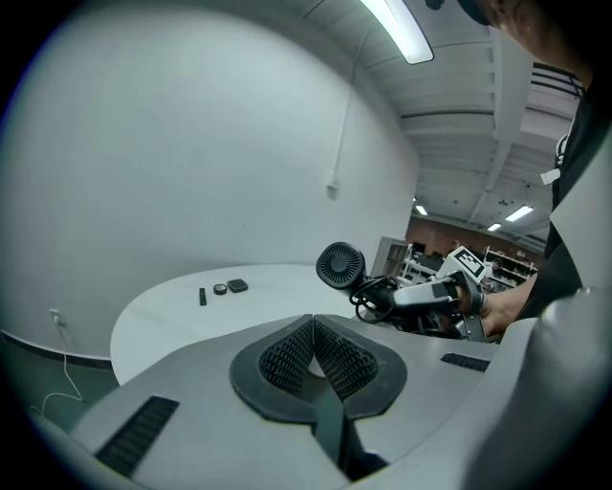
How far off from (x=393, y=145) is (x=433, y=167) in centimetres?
169.6

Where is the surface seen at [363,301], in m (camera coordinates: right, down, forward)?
(0.092, 0.094, 0.219)

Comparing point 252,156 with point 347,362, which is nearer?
point 347,362

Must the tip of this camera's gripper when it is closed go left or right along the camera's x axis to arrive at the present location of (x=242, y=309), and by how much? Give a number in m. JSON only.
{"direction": "left", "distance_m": 0.224}

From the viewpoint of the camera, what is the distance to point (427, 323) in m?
0.143

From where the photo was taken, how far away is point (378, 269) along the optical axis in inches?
65.79

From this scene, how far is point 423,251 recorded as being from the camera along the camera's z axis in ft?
16.864

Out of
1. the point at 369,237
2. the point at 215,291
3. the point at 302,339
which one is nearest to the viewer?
the point at 302,339

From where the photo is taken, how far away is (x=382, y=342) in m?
0.064

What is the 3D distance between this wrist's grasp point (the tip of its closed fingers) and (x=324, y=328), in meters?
0.020

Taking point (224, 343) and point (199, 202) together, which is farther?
point (199, 202)

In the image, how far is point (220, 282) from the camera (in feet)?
1.746

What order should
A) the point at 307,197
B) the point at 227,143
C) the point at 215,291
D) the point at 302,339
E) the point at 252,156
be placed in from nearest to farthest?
the point at 302,339 → the point at 215,291 → the point at 227,143 → the point at 252,156 → the point at 307,197

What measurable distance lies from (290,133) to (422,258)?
4.477 m

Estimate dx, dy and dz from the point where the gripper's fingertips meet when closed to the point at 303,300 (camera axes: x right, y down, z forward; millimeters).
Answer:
(-26, 176, 455)

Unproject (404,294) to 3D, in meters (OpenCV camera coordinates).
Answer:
(0.119, 0.062, 0.155)

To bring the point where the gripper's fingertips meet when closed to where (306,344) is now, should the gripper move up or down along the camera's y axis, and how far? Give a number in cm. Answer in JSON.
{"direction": "down", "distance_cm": 1.9}

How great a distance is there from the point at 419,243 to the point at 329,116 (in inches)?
255.46

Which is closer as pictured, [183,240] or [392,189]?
[183,240]

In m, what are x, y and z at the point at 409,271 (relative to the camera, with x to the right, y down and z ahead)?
(3.271, 0.857, 4.052)

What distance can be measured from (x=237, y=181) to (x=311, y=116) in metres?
0.600

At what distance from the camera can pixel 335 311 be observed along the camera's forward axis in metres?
0.537

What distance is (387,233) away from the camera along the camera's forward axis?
5.677 ft

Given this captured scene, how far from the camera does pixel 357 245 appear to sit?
1.355 metres

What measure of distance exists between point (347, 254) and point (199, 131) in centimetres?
75.1

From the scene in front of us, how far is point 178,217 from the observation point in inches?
19.35

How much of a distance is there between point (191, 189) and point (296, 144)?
1.929 ft
